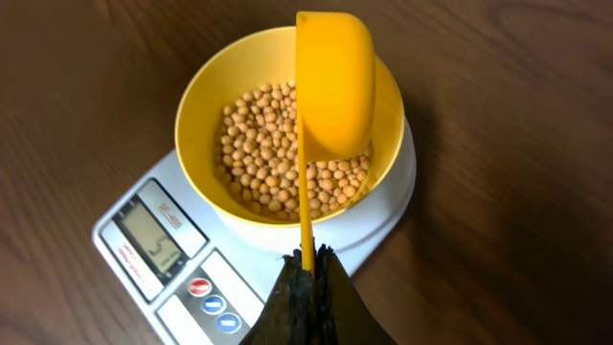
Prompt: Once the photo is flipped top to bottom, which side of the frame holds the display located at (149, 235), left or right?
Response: left

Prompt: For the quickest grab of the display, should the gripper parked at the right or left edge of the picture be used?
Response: left

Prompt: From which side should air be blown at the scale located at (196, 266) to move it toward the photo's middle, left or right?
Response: left

